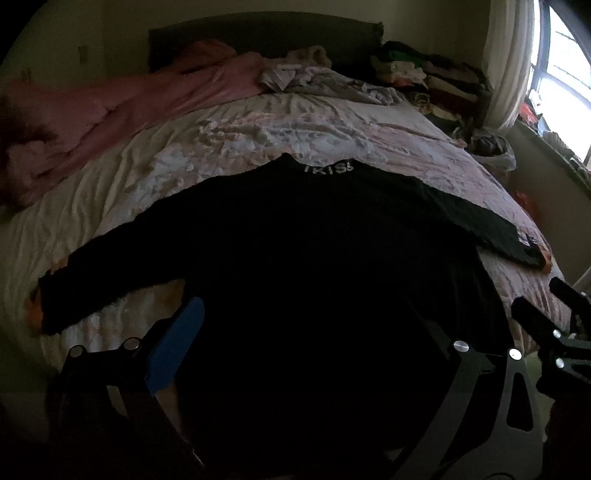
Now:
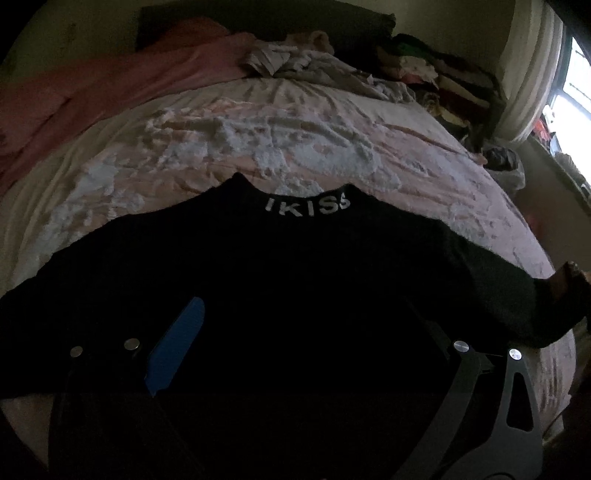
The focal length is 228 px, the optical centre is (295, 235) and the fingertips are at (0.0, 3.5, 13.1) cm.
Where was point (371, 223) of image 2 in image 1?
[367, 177]
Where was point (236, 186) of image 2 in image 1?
[285, 160]
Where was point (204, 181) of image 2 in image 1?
[261, 160]
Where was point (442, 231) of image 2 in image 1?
[416, 183]
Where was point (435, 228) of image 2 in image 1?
[411, 181]
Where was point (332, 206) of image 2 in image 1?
[342, 168]
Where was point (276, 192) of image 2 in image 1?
[308, 164]
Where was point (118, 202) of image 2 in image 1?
[204, 172]
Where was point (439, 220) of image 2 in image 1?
[413, 176]
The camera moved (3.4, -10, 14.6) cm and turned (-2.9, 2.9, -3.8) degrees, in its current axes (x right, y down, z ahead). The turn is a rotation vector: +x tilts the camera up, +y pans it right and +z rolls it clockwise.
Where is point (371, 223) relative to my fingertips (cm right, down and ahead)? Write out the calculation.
Match in image 1: (367, 177)
Lens distortion: too large to triangulate
Estimated depth ≈ 22.9 cm
Right of the camera ≈ 7.9 cm
Down from the camera ≈ -1.2 cm
Offset = (right, down, depth) - fingertips = (7.9, -1.2, 22.9) - (0.0, 3.5, 13.1) = (7.9, -4.7, 9.8) cm
Between the fingers? no
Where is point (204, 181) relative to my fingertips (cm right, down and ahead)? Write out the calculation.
Match in image 1: (261, 160)
Lens distortion: too large to triangulate
Estimated depth ≈ 23.9 cm
Right of the camera ≈ -10.4 cm
Down from the camera ≈ -6.1 cm
Offset = (right, down, depth) - fingertips = (-10.4, -6.1, 23.9) - (0.0, 3.5, 13.1) = (-10.4, -9.6, 10.8) cm
Between the fingers? no
